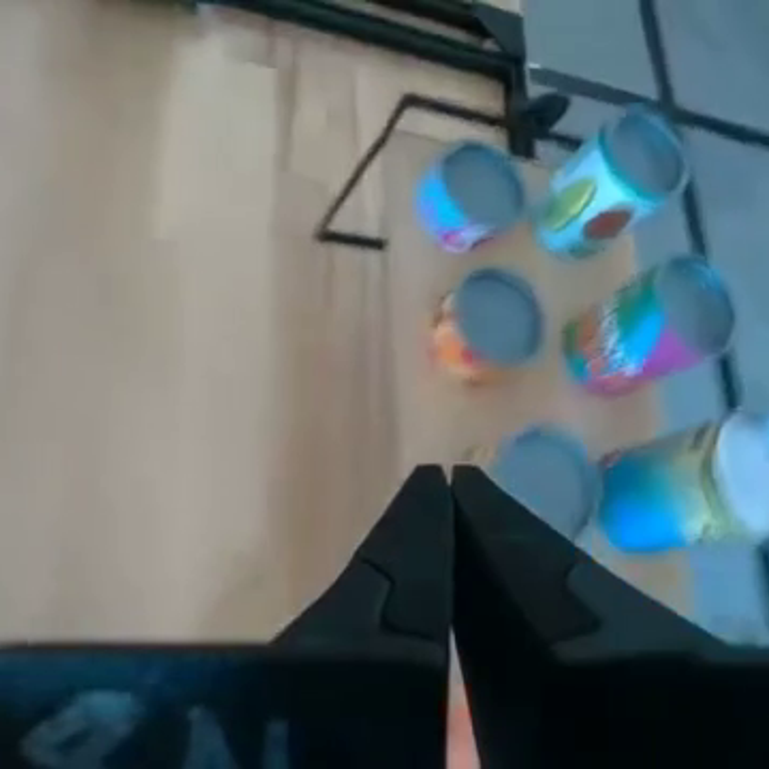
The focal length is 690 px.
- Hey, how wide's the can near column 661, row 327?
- 5.7 centimeters.
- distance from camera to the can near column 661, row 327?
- 38.9 centimeters.
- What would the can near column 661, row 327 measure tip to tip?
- 10.5 centimeters.
